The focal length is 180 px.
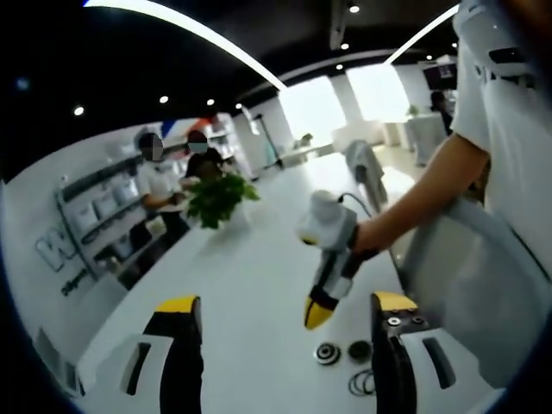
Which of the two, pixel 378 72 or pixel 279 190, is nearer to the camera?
pixel 279 190

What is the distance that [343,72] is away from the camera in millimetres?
3724

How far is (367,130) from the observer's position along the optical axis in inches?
167.80

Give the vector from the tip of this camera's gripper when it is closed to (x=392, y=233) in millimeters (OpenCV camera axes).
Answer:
(156, -28, 115)

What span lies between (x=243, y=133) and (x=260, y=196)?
425.1 centimetres

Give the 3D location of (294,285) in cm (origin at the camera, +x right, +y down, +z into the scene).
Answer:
(3.2, 18.1, 42.6)

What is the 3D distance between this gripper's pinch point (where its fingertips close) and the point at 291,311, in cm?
28.7

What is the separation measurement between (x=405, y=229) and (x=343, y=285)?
0.127 metres

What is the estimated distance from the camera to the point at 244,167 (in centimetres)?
473.4

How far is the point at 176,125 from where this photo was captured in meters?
2.992

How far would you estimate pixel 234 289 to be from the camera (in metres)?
0.492

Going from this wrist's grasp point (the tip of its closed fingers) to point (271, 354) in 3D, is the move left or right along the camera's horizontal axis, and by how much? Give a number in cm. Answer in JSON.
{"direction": "left", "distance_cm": 2.3}

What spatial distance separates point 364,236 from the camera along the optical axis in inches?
9.25

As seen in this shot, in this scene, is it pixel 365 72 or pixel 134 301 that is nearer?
pixel 134 301

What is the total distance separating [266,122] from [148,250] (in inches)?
176.34

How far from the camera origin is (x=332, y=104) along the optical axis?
422.3 cm

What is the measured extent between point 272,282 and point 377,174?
2.938ft

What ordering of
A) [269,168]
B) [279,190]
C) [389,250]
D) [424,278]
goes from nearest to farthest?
[424,278] → [389,250] → [279,190] → [269,168]

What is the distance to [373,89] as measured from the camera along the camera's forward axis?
12.106ft

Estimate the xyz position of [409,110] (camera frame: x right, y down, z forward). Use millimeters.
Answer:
(3520, -2803, 3582)

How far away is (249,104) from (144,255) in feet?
15.878

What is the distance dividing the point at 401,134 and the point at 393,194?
8.300 feet

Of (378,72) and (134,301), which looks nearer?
(134,301)

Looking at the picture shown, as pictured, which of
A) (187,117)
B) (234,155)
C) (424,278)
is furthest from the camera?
(234,155)

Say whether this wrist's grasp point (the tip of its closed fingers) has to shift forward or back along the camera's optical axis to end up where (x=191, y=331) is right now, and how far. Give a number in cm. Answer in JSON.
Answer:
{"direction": "back", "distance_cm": 5.0}

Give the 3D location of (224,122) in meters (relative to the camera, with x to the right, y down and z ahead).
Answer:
(-1.491, -2.361, 4.232)

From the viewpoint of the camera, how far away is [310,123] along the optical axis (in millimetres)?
4584
